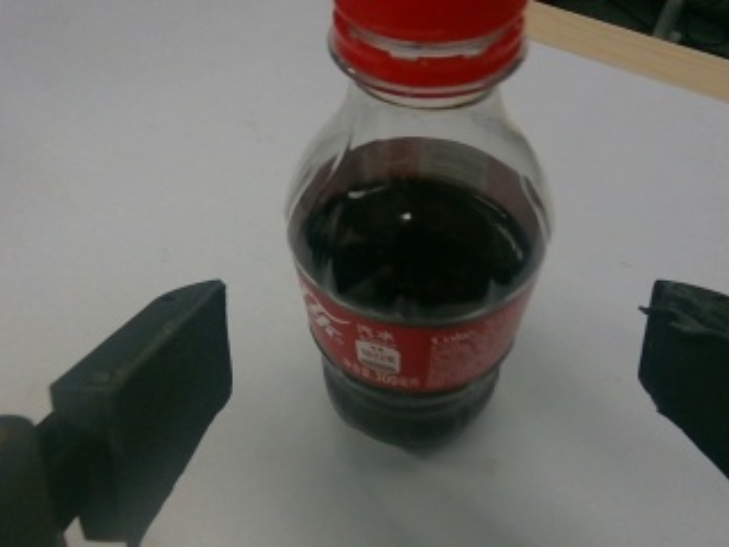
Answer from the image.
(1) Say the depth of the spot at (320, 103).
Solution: Around 12.4 inches
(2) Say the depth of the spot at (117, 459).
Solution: Around 2.6 inches
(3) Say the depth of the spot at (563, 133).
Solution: Around 11.2 inches
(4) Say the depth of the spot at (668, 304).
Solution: Around 3.2 inches
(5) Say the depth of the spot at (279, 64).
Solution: Around 13.7 inches
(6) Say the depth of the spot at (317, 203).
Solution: Around 4.8 inches
